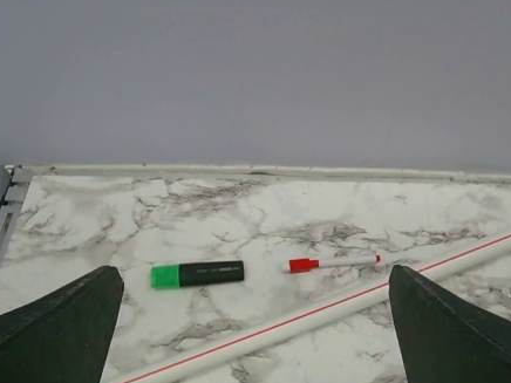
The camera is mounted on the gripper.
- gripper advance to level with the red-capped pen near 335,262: 0.22 m
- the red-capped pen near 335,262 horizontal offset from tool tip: Right by 0.08 m
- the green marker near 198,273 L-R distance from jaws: Left by 0.08 m
